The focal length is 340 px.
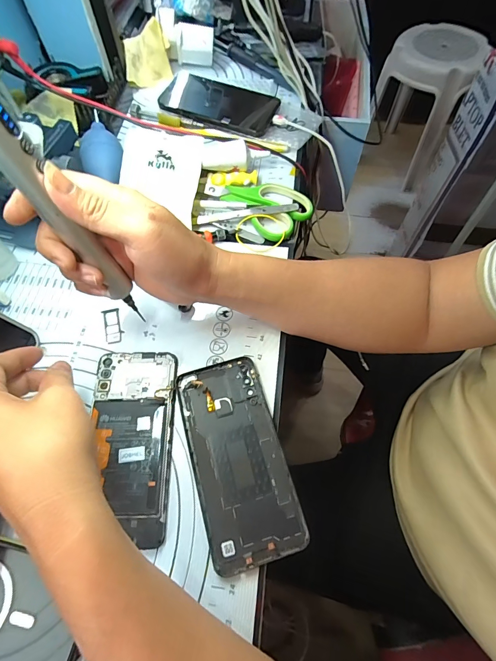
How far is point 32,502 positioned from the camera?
17.2cm

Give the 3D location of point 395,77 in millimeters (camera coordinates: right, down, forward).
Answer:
(522, -895, 1201)

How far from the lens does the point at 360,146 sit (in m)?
0.545

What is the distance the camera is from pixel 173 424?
0.286 m

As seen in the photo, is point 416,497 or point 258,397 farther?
point 416,497

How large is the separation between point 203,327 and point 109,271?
0.101 m

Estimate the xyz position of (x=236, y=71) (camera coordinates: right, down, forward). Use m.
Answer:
(-0.018, -0.400, 0.526)

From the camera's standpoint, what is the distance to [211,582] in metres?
0.243

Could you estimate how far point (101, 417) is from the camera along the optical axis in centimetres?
28.5

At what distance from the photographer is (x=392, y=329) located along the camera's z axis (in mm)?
317

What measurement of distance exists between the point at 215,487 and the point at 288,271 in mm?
184

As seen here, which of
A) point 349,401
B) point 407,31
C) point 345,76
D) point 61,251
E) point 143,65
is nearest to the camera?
point 61,251

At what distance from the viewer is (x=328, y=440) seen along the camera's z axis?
38.79 inches

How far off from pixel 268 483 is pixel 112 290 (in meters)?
0.200

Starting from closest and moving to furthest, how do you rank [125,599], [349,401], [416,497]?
[125,599], [416,497], [349,401]

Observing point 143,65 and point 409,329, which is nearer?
point 409,329

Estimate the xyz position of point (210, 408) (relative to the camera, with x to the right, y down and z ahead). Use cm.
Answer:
(-3.3, 6.8, 29.8)

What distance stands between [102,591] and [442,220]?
1.204m

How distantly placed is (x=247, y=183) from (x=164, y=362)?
0.793ft

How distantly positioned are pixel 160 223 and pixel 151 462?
0.183 metres

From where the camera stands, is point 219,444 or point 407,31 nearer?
point 219,444

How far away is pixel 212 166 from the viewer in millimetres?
396

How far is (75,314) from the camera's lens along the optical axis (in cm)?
33.9
